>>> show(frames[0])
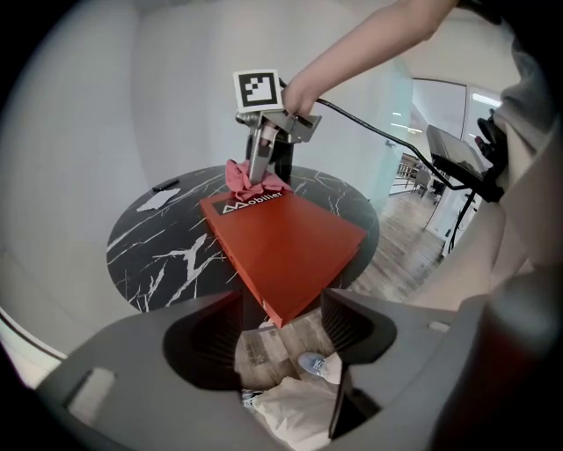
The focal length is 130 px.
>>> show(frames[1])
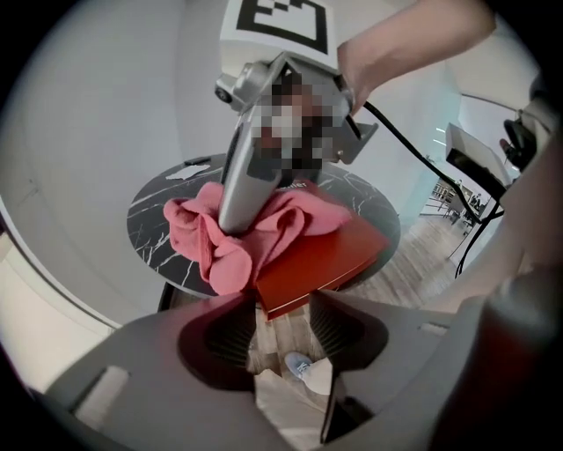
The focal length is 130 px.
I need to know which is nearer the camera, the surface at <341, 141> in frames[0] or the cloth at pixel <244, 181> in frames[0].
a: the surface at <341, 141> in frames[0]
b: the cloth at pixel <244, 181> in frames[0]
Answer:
b: the cloth at pixel <244, 181> in frames[0]
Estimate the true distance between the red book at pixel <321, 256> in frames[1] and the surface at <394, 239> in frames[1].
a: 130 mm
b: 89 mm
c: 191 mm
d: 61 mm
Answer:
c: 191 mm
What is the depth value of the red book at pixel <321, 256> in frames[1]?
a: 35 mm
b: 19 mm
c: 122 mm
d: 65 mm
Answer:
c: 122 mm
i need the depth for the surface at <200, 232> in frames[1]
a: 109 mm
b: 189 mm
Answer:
a: 109 mm
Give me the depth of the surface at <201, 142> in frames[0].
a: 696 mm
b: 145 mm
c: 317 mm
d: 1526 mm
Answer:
a: 696 mm
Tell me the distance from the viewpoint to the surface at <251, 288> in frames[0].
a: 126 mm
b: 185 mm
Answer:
a: 126 mm
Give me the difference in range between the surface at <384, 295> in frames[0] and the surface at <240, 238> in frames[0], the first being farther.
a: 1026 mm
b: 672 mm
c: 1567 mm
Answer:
b: 672 mm
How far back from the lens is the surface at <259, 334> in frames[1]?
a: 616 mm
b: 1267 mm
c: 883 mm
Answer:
a: 616 mm
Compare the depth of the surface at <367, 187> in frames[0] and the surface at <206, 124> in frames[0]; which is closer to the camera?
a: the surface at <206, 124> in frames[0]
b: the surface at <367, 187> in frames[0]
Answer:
a: the surface at <206, 124> in frames[0]
